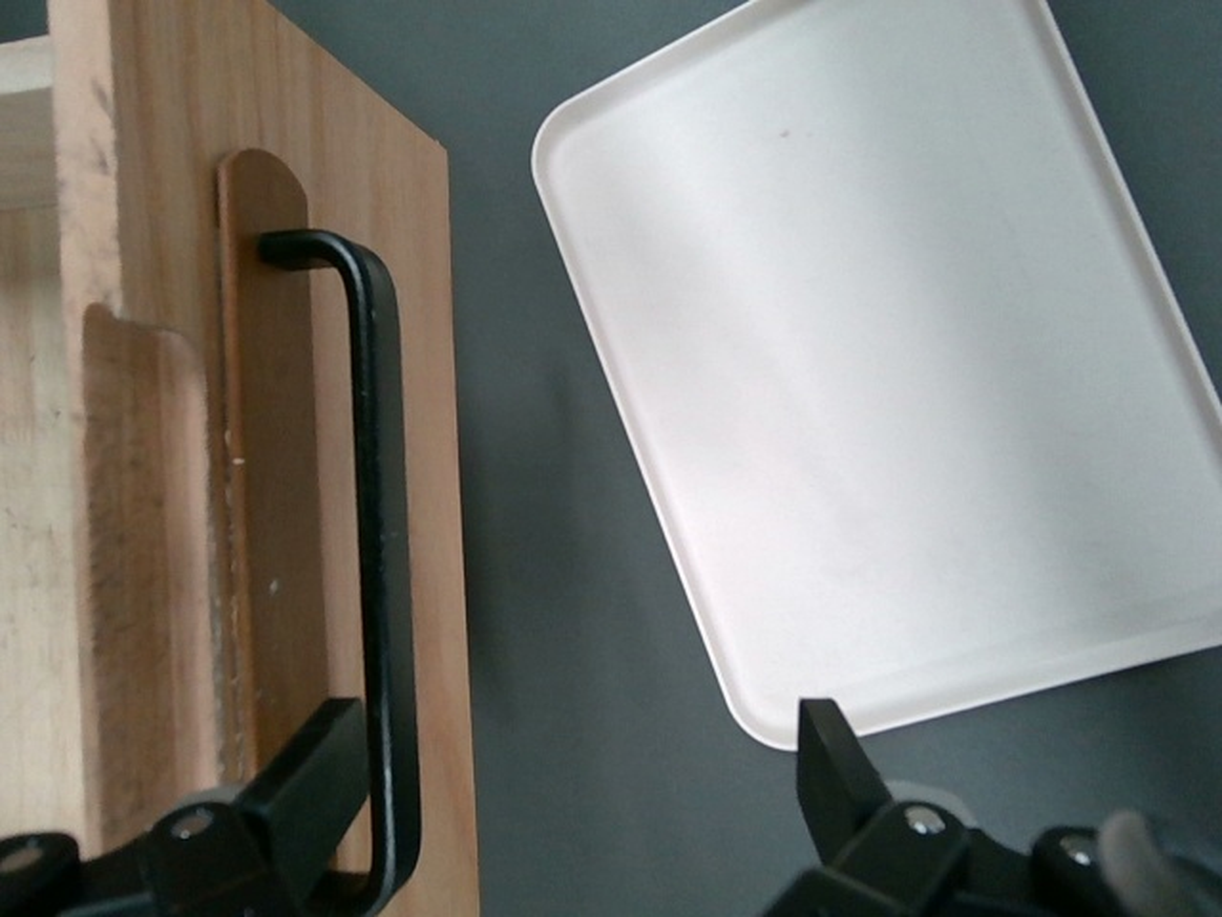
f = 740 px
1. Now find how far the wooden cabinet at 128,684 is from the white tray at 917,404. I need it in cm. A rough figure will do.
36
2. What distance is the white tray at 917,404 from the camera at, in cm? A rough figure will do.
39
